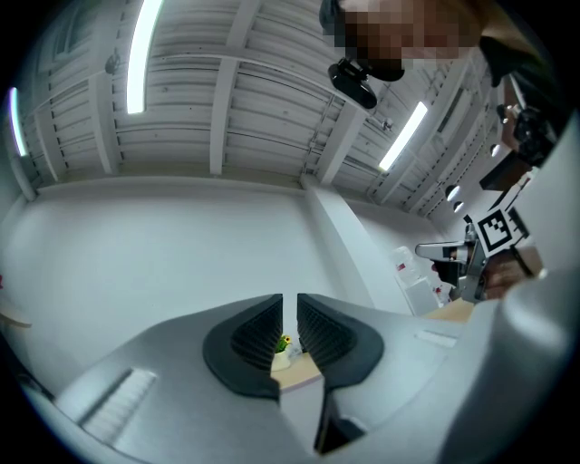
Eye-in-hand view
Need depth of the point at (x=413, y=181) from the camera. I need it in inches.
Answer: 125.4 in
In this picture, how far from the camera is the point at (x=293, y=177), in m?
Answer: 2.330 m
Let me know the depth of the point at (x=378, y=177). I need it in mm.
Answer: 2921 mm
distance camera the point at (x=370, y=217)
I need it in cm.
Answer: 253.3 cm
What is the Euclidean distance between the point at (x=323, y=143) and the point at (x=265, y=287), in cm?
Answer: 225.5 cm
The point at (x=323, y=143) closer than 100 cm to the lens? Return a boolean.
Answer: False
